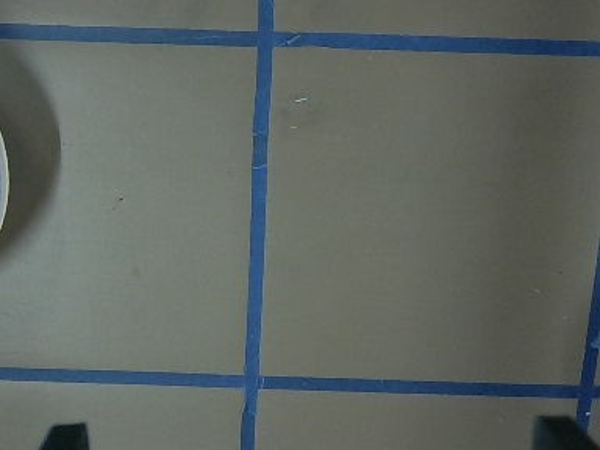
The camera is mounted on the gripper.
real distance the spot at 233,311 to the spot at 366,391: 111 millimeters.
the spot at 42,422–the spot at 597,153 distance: 429 millimeters.
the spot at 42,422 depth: 525 millimeters.
